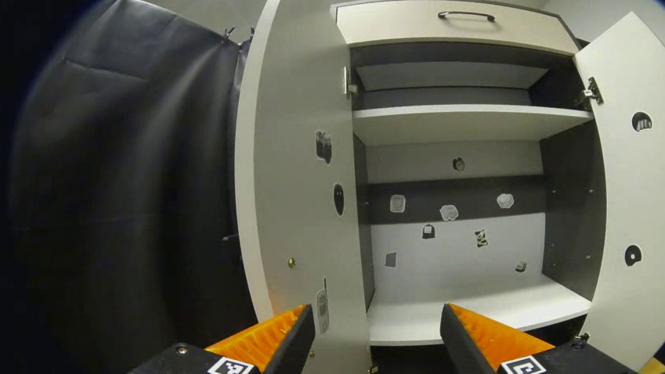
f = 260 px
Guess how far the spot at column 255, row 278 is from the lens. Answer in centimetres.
Maybe 13.0 centimetres.

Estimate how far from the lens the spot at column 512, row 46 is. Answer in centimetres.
32.6 centimetres, roughly.

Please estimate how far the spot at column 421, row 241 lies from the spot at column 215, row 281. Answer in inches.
I'd say 24.3 inches.

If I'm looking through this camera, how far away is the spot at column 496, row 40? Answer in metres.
About 0.325 metres.

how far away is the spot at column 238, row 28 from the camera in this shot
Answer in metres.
Estimated at 0.756 metres.

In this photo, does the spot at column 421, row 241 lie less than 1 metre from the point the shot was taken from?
yep

